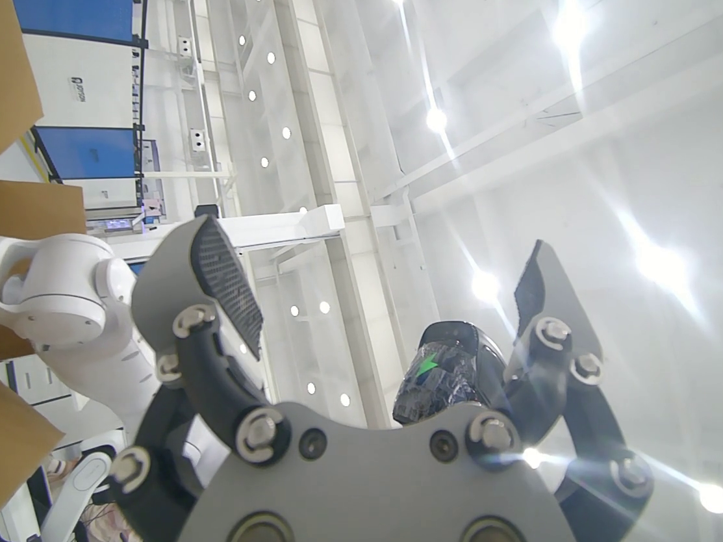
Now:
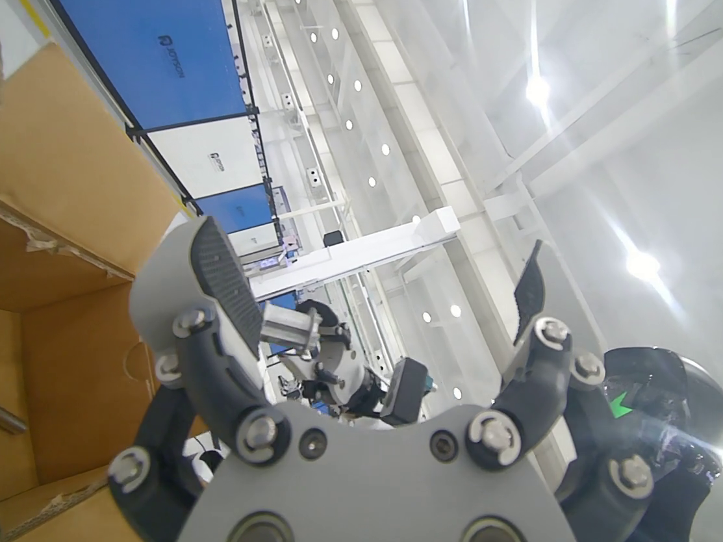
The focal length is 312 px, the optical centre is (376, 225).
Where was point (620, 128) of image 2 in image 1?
[488, 169]
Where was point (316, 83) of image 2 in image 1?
[223, 39]
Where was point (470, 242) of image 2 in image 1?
[351, 243]
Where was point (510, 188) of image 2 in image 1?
[396, 200]
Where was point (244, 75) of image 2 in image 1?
[138, 1]
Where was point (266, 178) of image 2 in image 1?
[138, 125]
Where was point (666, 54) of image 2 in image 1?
[535, 119]
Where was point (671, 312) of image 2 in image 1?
[497, 326]
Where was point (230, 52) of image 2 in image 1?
out of view
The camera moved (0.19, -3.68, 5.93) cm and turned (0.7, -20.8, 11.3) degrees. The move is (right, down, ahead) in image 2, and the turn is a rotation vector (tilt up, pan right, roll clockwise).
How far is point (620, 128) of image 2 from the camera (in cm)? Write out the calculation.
In image 1: (488, 169)
Lens distortion: too large to triangulate
Depth ~ 329.0 cm
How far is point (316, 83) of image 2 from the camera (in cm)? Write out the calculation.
In image 1: (223, 39)
Lens distortion: small
Without the rotation = (223, 39) rotated by (-0.7, 20.8, -11.3) degrees = (319, 84)
Shift in x = 319 - 316 = 3 px, too small to triangulate
Depth ~ 759.9 cm
